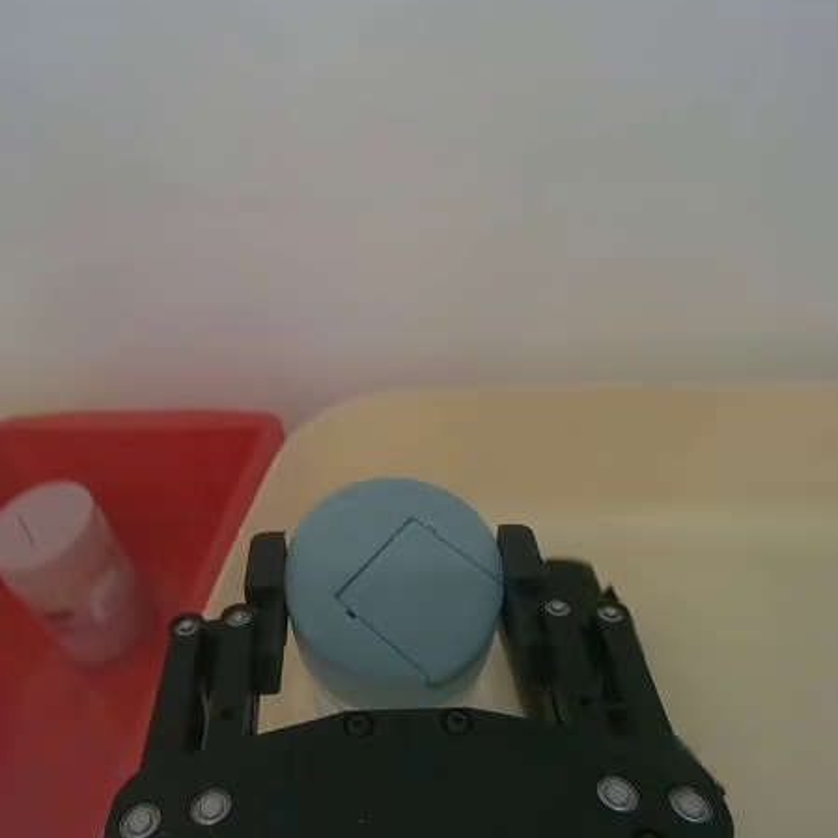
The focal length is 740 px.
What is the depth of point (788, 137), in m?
0.285
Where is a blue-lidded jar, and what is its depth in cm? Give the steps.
Location: (394, 588)
Edges: (288, 592), (502, 592)
Size in pixels = 502 - 288 = 214 px
Actual size ≈ 4.5 cm
Depth = focal length * actual size / size in pixels = 740 * 4.5 / 214 = 15.6 cm
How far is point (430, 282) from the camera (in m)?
0.376
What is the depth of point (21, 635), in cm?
37.6
